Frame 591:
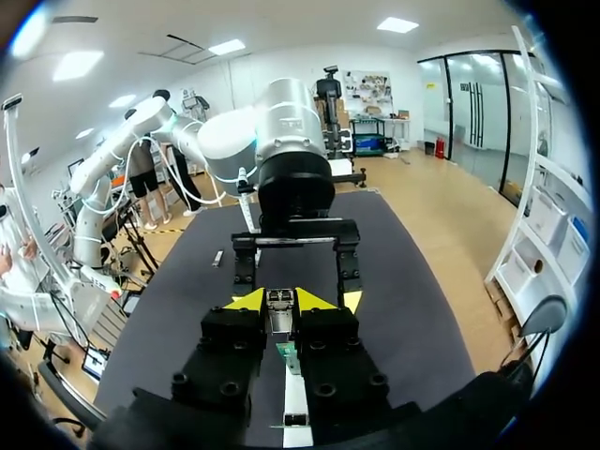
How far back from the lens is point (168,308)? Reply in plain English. Point (168,308) sits about 0.34 m away.
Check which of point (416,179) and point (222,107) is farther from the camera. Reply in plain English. Point (222,107), it's more distant.
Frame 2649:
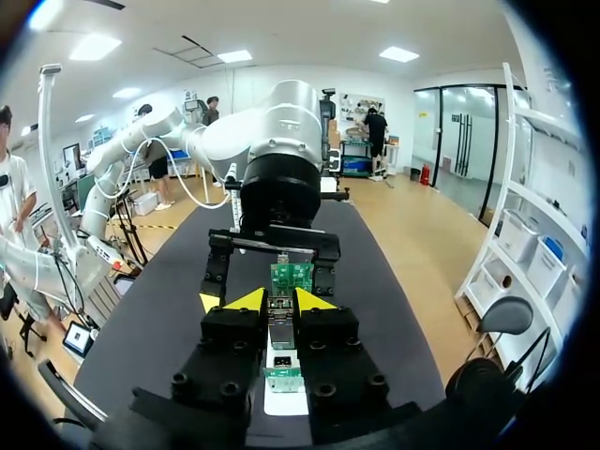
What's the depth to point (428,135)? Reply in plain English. Around 3.30 m.
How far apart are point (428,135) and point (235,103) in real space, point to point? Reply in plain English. approx 4.21 m
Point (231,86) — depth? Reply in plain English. It's roughly 3.24 m from the lens.
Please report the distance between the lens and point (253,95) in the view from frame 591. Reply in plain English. Maybe 3.11 m.
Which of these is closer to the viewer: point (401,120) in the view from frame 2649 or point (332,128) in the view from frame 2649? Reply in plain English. That would be point (332,128) in the view from frame 2649.
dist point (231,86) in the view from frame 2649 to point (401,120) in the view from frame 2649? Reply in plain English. Roughly 3.78 m in a straight line.
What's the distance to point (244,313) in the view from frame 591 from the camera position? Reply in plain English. 0.09 m, roughly.
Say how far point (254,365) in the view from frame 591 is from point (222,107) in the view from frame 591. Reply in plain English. Best guess: 4.03 m.
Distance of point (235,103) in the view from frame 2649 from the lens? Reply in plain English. Looks like 3.38 m.
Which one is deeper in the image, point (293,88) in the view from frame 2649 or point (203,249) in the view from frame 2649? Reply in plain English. Point (203,249) in the view from frame 2649, I'd say.
